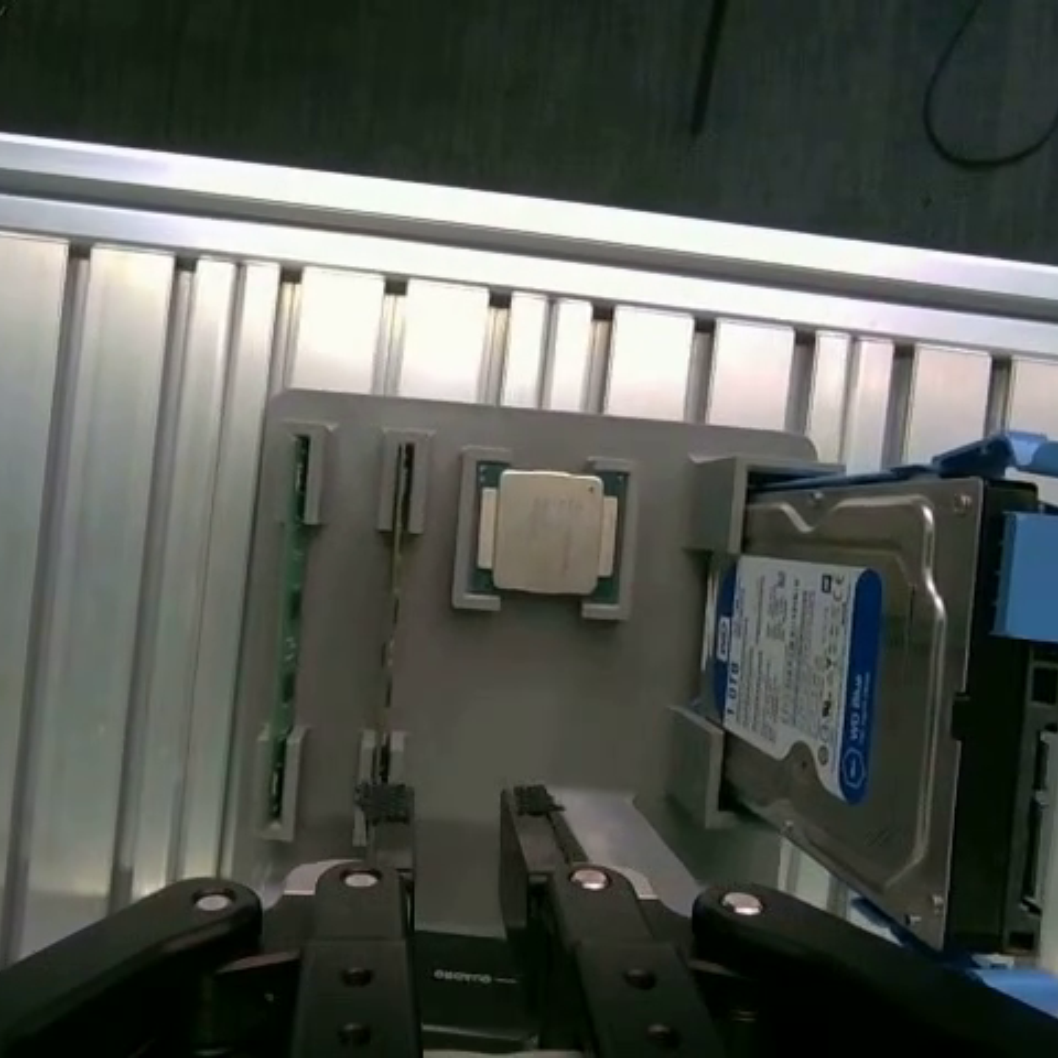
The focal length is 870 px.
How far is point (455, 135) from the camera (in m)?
1.182
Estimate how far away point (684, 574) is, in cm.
32.8
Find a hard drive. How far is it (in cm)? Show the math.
Location: (891, 726)
Opposite edges: (866, 896), (900, 481)
Span in pixels = √((900 − 866)² + (896 − 481)²) = 416 px
Real span ≈ 10.0 cm
Depth = focal length × real span ÷ span in pixels = 870 × 10.0 ÷ 416 = 20.9 cm
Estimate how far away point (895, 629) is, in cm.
20.3
